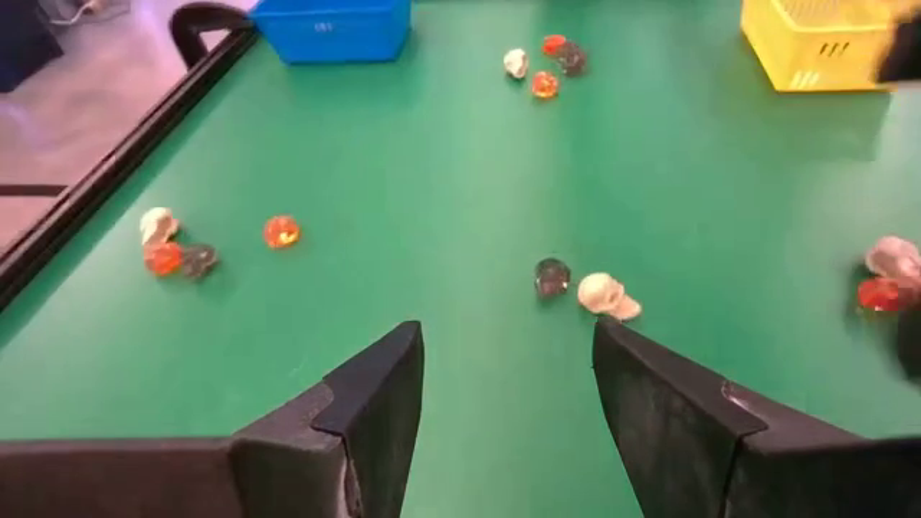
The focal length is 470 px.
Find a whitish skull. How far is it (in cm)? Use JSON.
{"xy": [602, 294], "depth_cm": 25.3}
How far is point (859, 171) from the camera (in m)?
0.316
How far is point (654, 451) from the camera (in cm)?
7.8
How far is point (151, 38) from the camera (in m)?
2.684
